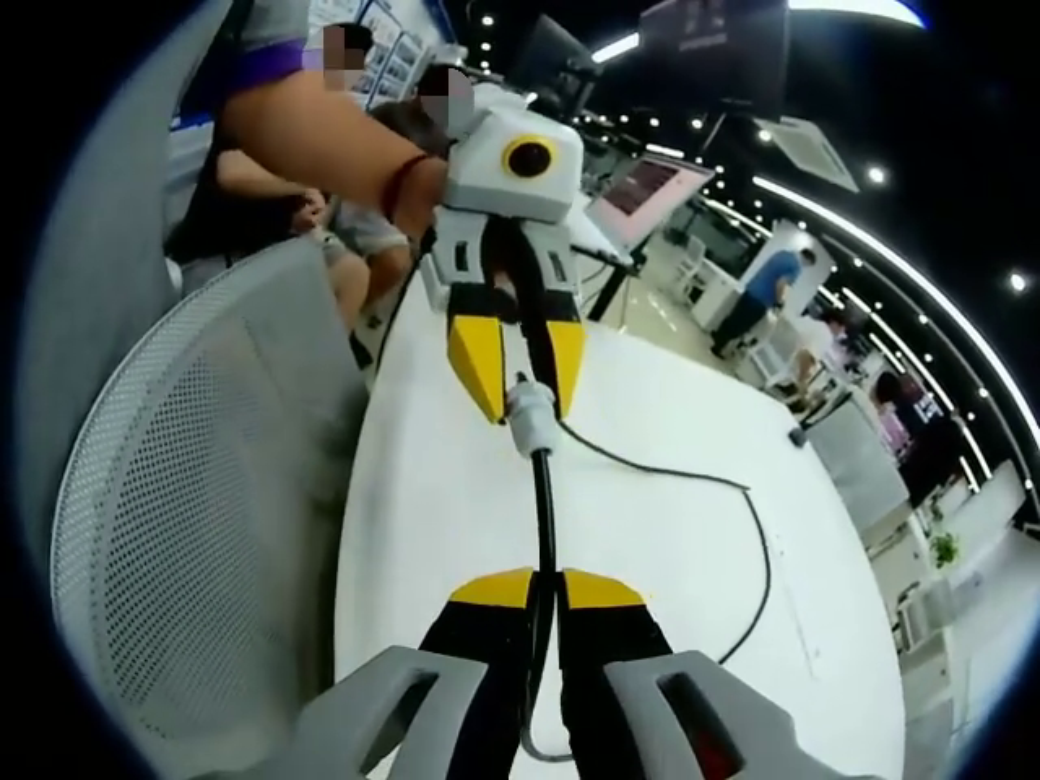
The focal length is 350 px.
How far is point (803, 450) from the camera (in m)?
0.800
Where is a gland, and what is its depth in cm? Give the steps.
Position in the image: (532, 426)
Edge pixels: (508, 422), (554, 412)
Apparent size = sqrt((554 - 508)^2 + (422 - 412)^2) = 47 px
Physical size ≈ 1.9 cm
Depth = focal length * physical size / apparent size = 350 * 1.9 / 47 = 14.1 cm
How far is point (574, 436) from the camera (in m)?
0.417
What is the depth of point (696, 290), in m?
4.076
